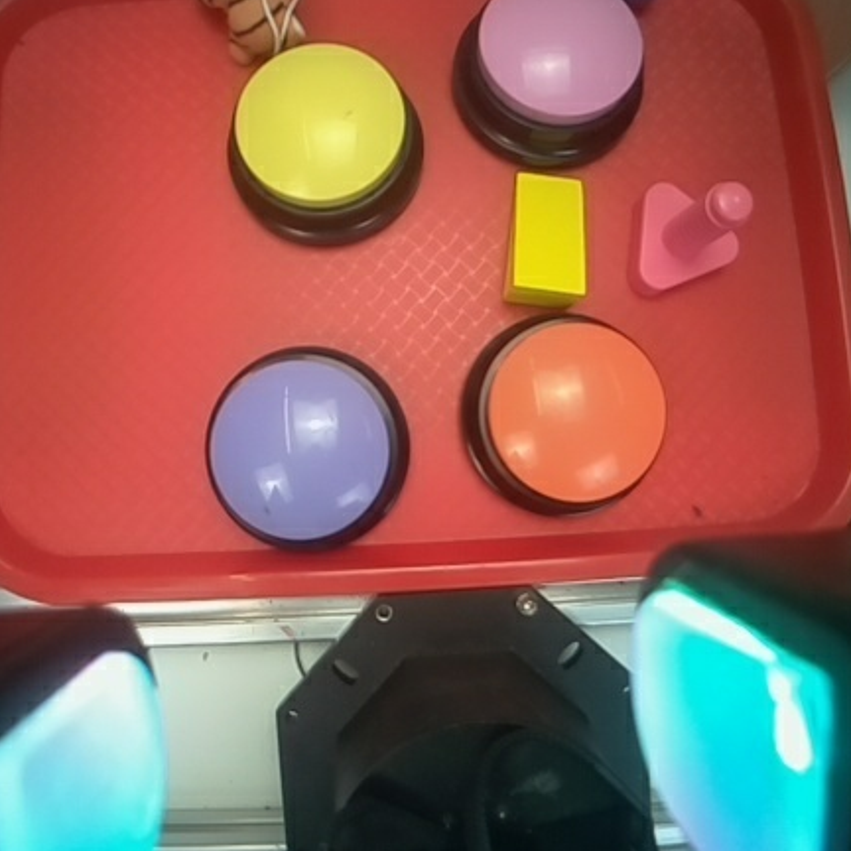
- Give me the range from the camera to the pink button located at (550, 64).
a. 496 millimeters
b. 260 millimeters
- b
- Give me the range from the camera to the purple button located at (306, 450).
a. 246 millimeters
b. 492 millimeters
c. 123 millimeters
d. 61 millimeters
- a
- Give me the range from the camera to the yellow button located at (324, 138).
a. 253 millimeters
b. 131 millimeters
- a
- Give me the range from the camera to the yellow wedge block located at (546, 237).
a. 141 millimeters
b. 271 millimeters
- b
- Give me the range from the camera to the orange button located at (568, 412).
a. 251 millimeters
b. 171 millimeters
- a
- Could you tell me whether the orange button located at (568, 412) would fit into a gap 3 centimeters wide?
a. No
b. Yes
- a
